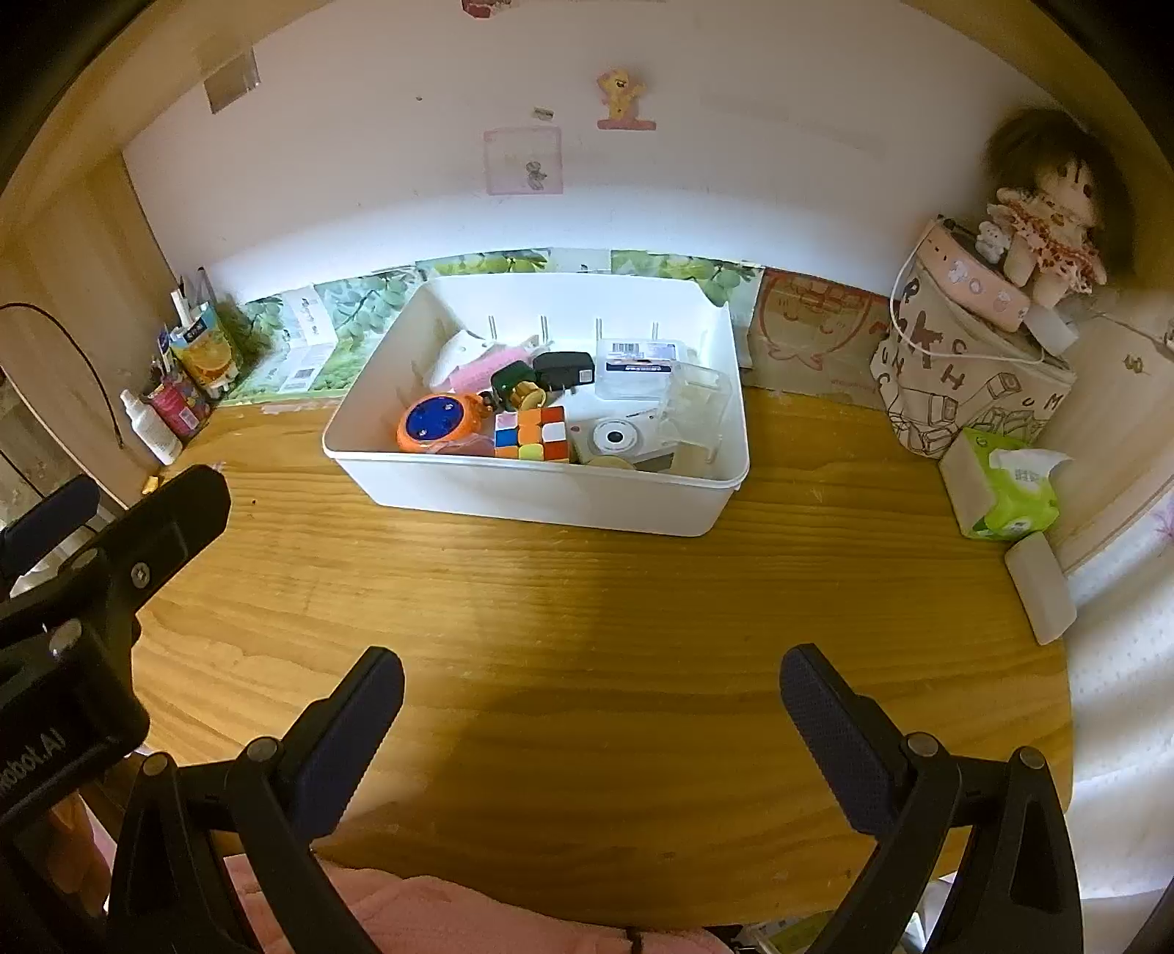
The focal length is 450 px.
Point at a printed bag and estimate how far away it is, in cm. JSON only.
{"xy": [931, 395], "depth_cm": 33.1}
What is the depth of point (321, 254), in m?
0.39
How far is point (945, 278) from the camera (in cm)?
26.6
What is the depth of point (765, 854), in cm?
22.2
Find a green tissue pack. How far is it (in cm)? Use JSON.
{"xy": [976, 461], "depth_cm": 31.1}
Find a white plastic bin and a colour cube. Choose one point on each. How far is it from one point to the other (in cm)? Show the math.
White plastic bin: pixel (569, 312), depth ≈ 43.3 cm
Colour cube: pixel (523, 435), depth ≈ 32.8 cm
Offset in the image plane ≈ 15.3 cm
Depth offset = 43.3 − 32.8 = 10.5 cm
Straight-line distance = √(offset in the image plane² + depth offset²) = √(15.3² + 10.5²) = 18.6 cm
